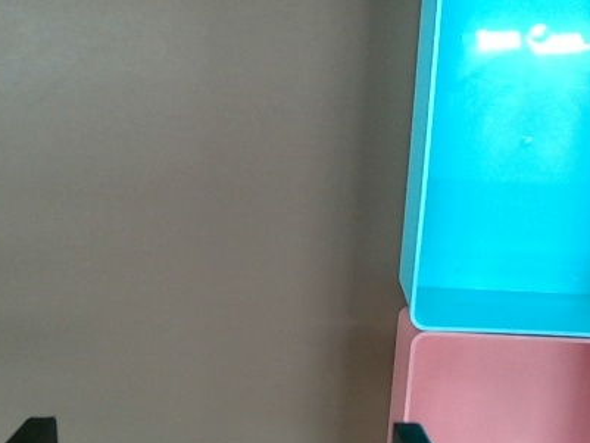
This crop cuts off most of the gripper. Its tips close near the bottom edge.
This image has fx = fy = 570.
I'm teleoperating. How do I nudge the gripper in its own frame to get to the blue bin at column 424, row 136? 142 mm to the right; 97 mm up; 311 mm forward
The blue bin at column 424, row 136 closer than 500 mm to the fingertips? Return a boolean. true
